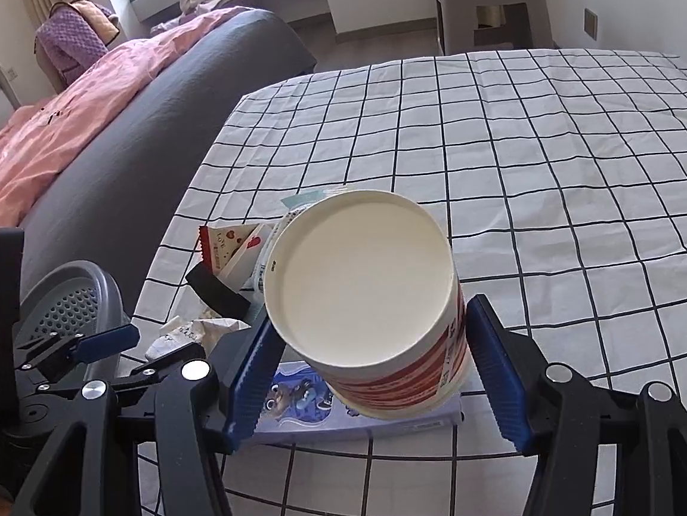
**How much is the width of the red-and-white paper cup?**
48 millimeters, roughly.

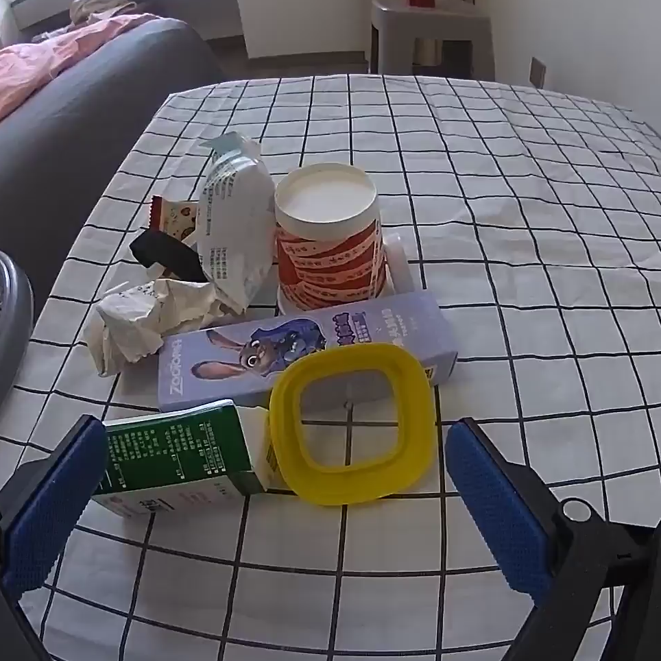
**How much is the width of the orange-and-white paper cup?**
54 millimeters, roughly.

